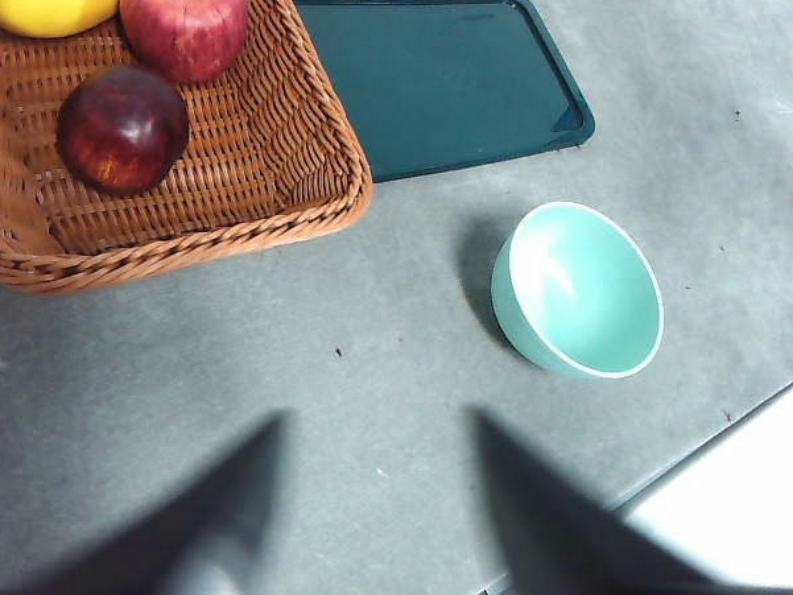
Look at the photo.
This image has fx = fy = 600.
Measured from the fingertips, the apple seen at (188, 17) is 28 cm away.
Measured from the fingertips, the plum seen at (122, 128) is 23 cm away.
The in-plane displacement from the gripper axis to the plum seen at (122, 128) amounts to 13 cm left and 4 cm up.
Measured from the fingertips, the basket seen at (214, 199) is 27 cm away.
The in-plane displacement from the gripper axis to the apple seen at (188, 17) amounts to 10 cm left and 9 cm up.
